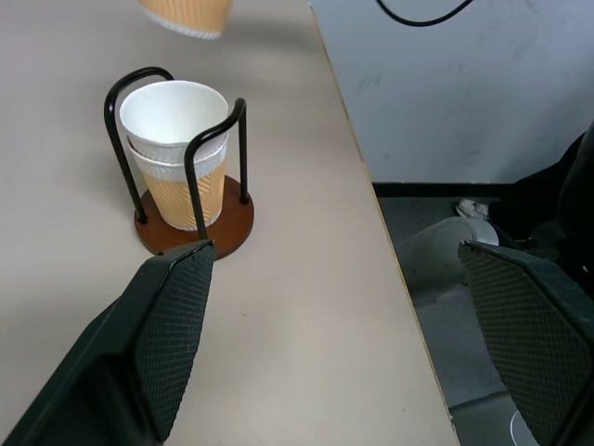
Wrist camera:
The spot at (186, 331) is how far from the camera? Roughly is fine.
Answer: approximately 81 mm
Say the depth of the spot at (508, 295). Roughly is fine.
Answer: approximately 80 mm
Could you estimate how far the spot at (542, 395) is from the camera? Roughly is fine.
Answer: approximately 70 mm
Taking the spot at (163, 426) as the reference, how far behind it is the spot at (561, 45) in depth? Roughly is fine.
Answer: approximately 850 mm
Estimate the camera's range to the spot at (406, 310). Roughly is fine.
Answer: approximately 300 mm
